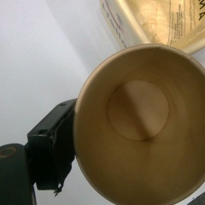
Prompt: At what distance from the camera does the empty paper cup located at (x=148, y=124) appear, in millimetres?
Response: Approx. 159 mm.

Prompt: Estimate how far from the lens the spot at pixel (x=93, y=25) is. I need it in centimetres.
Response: Approx. 30.9 cm.

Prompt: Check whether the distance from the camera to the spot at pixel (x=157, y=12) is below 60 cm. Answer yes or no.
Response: Yes.

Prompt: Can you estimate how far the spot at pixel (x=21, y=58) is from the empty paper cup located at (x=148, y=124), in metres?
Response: Approx. 0.246 m.

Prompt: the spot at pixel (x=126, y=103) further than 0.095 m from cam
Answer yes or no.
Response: Yes.

